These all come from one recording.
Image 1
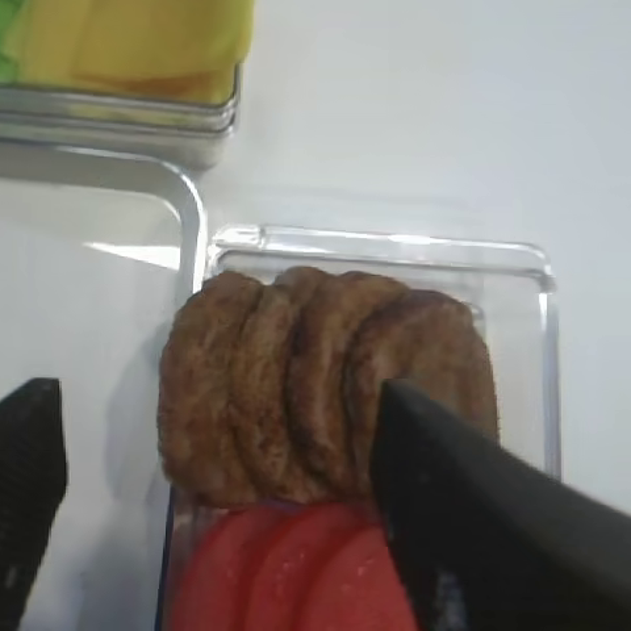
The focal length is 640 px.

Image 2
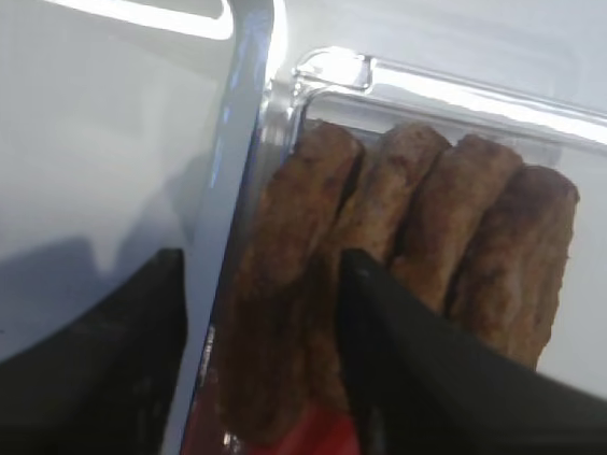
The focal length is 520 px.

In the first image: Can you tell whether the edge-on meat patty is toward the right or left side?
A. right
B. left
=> B
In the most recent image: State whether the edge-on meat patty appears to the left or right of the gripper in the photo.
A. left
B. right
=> B
